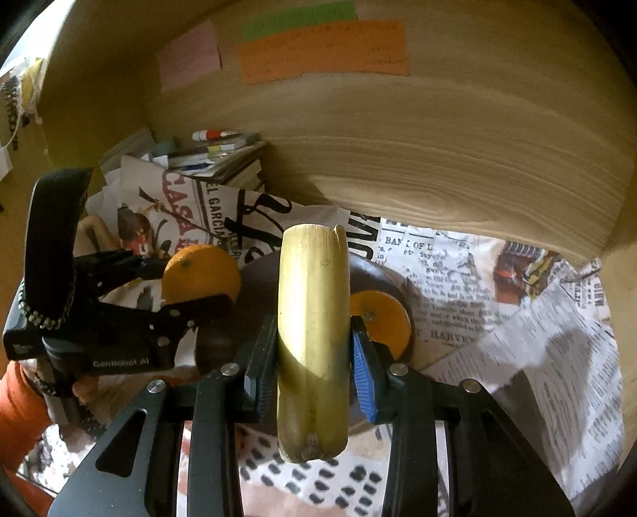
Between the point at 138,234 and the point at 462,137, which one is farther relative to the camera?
the point at 138,234

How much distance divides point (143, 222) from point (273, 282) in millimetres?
222

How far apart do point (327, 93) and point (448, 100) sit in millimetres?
132

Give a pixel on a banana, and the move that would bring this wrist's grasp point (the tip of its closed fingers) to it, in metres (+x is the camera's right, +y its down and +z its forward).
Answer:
(313, 350), offset (0.000, -0.001, -0.034)

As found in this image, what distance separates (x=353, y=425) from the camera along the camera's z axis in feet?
0.459

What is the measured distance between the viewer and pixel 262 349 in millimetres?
88

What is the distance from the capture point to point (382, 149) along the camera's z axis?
0.250 meters

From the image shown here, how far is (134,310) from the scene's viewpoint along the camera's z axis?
11.6 centimetres

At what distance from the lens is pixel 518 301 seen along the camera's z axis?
0.209 m

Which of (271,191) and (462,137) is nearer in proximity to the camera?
(462,137)

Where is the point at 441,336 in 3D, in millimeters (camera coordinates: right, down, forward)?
(120, 68, 199)

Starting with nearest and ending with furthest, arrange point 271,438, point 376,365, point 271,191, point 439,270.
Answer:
point 376,365 < point 271,438 < point 439,270 < point 271,191

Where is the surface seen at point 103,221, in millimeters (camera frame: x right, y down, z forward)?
(-327, -65, 275)

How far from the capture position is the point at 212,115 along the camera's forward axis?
30.1 cm

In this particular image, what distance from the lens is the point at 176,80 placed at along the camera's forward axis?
26.7 centimetres

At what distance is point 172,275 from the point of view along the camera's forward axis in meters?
0.164

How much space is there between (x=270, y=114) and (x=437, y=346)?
1.070 feet

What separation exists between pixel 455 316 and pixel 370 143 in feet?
0.694
